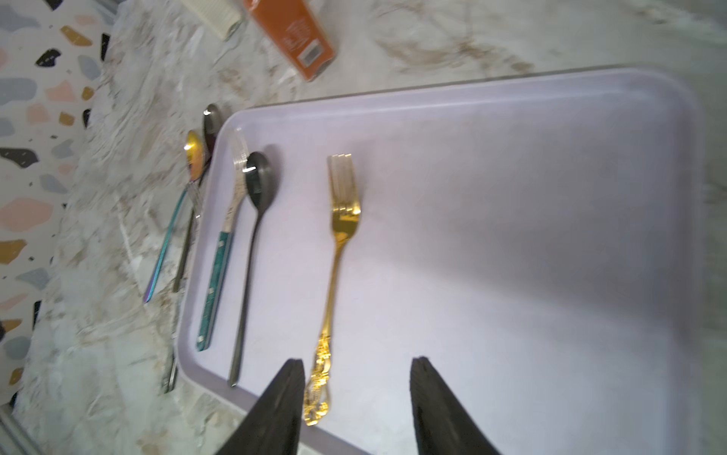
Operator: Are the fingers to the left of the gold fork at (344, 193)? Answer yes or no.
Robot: no
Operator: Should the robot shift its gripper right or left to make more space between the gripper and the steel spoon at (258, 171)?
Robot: right
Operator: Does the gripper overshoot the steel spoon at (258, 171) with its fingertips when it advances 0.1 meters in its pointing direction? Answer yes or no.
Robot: no
